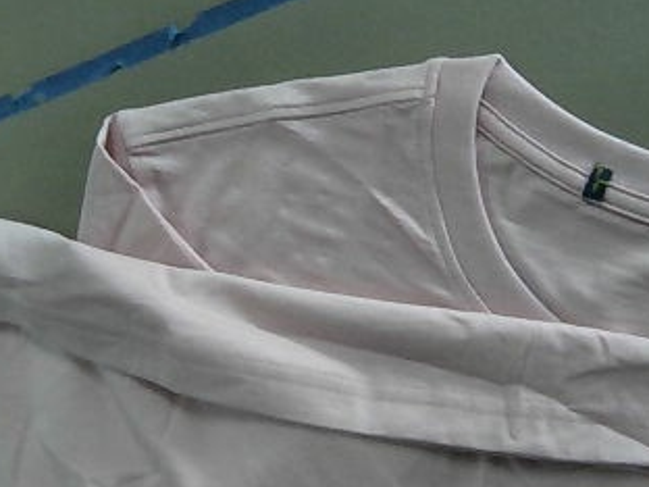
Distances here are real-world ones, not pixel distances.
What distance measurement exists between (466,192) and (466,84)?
0.133 ft

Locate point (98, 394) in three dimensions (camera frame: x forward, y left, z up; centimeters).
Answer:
(38.8, 8.9, -6.0)

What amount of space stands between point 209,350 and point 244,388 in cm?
2.0

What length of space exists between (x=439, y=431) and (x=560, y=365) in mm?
50

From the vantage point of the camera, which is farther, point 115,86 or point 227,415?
point 115,86

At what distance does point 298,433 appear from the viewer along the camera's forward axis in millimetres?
361

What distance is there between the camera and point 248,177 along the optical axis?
1.234 feet

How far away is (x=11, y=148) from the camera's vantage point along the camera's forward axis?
0.409 m

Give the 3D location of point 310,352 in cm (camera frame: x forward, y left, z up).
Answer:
(36.2, 0.5, -4.1)

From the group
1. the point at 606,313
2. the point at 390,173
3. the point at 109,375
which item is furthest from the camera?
the point at 109,375

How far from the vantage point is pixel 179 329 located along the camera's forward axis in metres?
0.374

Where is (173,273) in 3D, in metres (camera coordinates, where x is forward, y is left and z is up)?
(0.381, 0.059, -0.012)

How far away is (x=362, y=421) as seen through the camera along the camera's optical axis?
0.353 meters

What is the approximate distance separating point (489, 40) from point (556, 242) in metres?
0.079

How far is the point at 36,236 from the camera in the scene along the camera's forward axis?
1.297 ft

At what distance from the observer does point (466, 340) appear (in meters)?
0.345

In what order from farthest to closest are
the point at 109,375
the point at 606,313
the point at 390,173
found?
the point at 109,375
the point at 390,173
the point at 606,313

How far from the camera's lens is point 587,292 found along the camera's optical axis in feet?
1.101

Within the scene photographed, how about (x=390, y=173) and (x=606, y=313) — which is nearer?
(x=606, y=313)

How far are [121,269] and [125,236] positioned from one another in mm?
15

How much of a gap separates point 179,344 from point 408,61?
0.457 ft

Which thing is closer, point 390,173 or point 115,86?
point 390,173

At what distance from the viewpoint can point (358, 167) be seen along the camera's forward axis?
36.5 cm
